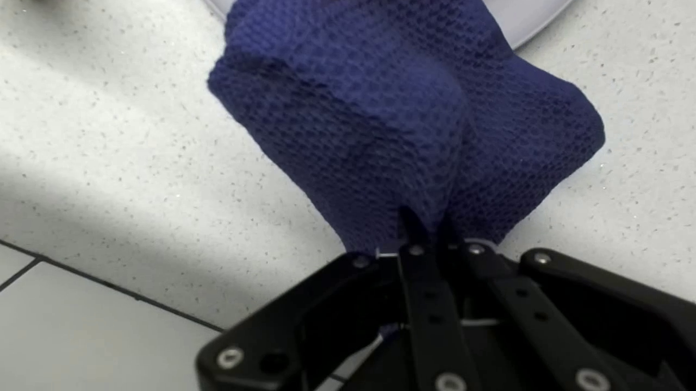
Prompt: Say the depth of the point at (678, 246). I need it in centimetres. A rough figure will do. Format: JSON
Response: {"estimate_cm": 30}

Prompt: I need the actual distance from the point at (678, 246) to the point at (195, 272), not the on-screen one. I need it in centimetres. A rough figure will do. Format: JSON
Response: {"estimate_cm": 37}

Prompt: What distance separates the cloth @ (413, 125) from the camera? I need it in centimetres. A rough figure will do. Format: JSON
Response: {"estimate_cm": 14}

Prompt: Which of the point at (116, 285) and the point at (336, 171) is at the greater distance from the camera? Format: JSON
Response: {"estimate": "point at (116, 285)"}

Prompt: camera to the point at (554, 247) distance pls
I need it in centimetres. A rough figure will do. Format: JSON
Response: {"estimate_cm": 30}

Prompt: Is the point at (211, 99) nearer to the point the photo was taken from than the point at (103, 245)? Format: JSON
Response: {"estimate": true}

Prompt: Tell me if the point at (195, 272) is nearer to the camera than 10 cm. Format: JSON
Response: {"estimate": false}

